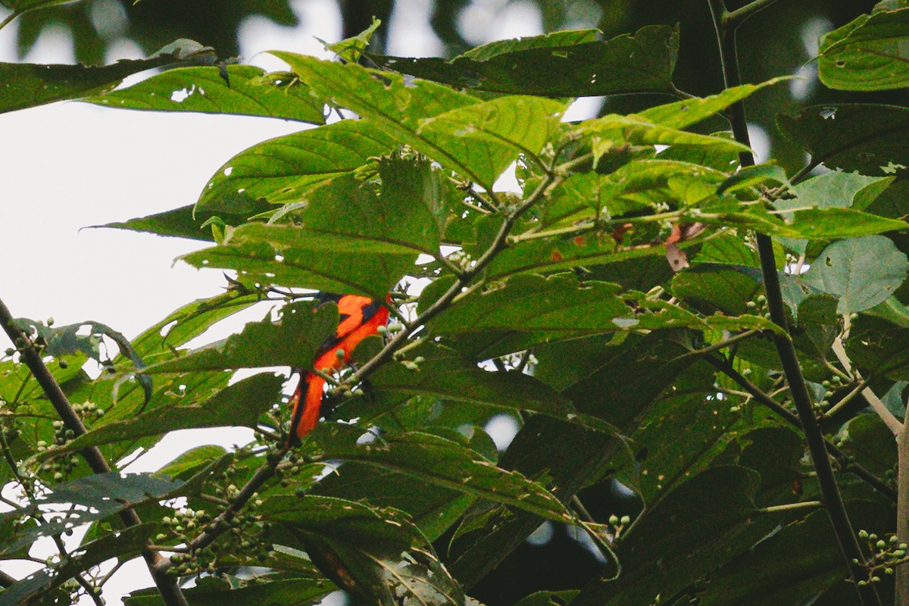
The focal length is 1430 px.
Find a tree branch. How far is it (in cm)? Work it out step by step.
Position in the image: (798, 424)
Edges: (707, 355), (894, 499)
Span in pixels = sqrt((894 - 707)^2 + (499 - 355)^2) = 236 px
True span: about 19.8 cm
Distance = focal length * true span / span in pixels = 1430 * 19.8 / 236 = 120.0 cm
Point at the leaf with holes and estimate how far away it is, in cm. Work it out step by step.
Position in the image: (557, 64)
Edges: (372, 58), (674, 58)
Span in pixels = 674 - 372 = 302 px
True span: about 23.1 cm
Distance = focal length * true span / span in pixels = 1430 * 23.1 / 302 = 109.4 cm
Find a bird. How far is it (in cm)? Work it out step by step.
Position in the image: (335, 354)
Edges: (289, 440), (365, 298)
Span in pixels = sqrt((365 - 289)^2 + (440 - 298)^2) = 161 px
True span: about 13.8 cm
Distance = focal length * true span / span in pixels = 1430 * 13.8 / 161 = 122.6 cm
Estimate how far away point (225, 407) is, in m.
1.00
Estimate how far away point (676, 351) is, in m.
1.17
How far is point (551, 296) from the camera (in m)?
0.99
